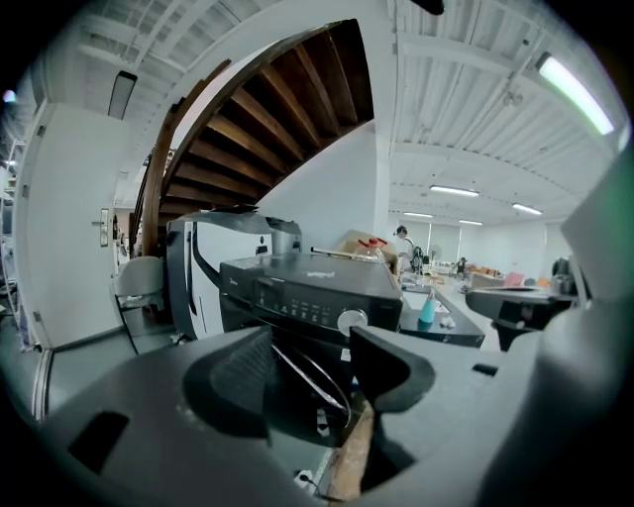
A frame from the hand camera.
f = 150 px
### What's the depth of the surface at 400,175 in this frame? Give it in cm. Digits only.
309.6

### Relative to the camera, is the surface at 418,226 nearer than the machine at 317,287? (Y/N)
N

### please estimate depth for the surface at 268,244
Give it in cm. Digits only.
103.1

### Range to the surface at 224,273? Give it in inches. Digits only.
19.0

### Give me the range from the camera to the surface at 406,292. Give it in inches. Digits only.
46.5

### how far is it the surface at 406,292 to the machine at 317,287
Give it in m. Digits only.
1.201

